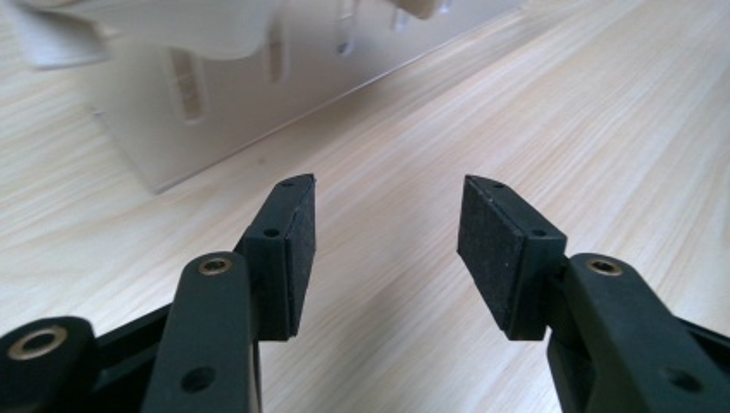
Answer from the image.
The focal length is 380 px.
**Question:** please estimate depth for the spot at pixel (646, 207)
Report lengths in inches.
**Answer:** 7.2 inches

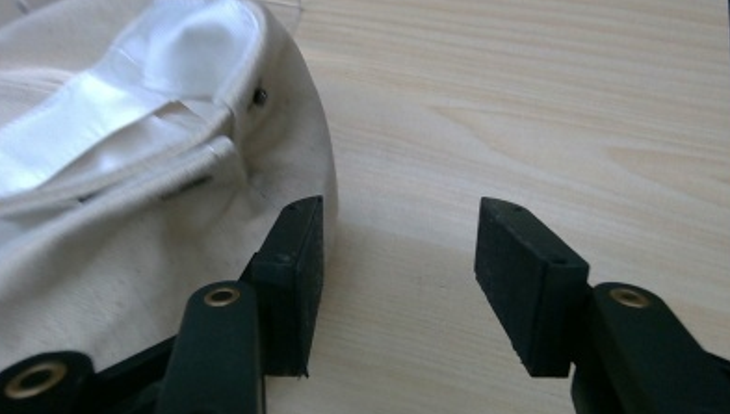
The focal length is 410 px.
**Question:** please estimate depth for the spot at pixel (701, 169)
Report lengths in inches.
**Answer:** 7.2 inches

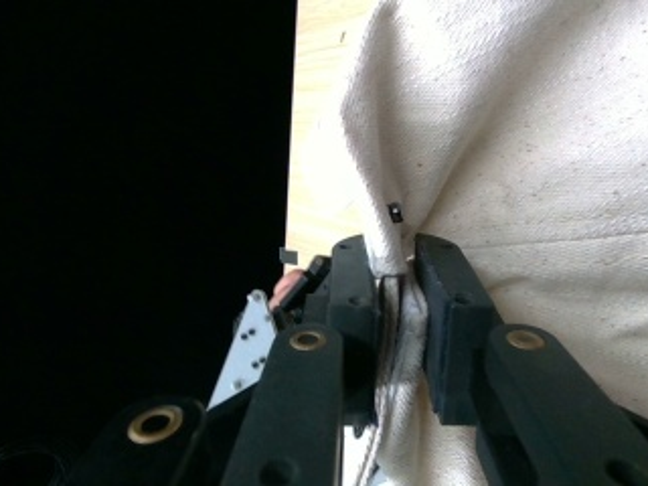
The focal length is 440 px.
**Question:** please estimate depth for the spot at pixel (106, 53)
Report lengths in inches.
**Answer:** 42.9 inches

